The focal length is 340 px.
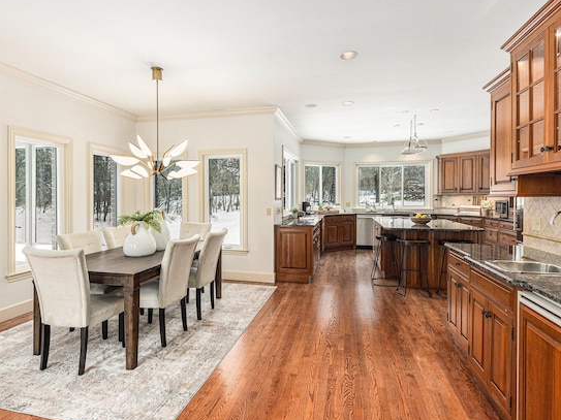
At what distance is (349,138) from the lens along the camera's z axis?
26.2 feet

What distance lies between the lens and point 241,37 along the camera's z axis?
2.87 meters

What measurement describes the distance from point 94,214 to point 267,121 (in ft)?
9.51

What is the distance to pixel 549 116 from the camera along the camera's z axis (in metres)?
2.07

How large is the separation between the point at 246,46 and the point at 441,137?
6.36 m

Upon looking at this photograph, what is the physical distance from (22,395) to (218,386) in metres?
1.30

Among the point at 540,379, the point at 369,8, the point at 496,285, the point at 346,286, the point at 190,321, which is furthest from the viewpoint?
the point at 346,286

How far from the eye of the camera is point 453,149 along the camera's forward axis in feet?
26.2

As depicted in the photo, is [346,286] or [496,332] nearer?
[496,332]

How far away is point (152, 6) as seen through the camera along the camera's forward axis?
2.36 metres

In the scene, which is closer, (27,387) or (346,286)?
(27,387)

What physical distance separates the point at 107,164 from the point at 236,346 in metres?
3.65

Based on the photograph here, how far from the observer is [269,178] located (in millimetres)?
5149

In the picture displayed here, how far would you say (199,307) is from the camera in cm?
365

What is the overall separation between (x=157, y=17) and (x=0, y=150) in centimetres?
236

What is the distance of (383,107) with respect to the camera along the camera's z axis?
5.23 metres

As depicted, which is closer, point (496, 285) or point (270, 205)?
point (496, 285)

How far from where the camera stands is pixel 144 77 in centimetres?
378

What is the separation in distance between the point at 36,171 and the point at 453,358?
15.9 ft

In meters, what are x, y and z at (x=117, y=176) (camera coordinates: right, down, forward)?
(-2.64, -0.53, 5.34)

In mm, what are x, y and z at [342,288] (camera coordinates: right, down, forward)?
(893, 1142, 5005)

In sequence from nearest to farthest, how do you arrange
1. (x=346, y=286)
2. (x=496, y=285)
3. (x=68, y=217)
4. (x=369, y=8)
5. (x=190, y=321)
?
(x=496, y=285) < (x=369, y=8) < (x=190, y=321) < (x=68, y=217) < (x=346, y=286)

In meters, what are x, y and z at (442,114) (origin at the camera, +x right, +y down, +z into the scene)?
(2.64, -1.58, 5.69)
